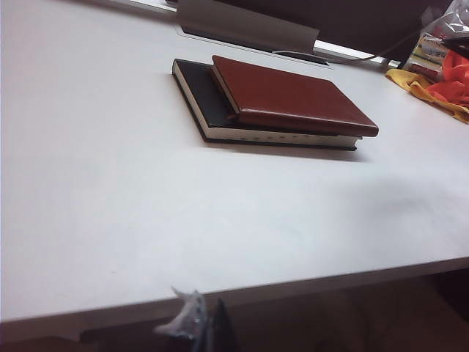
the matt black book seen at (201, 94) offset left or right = 4 centimetres left
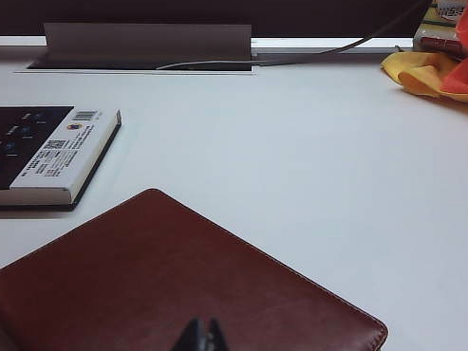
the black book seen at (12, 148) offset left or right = 23 centimetres left
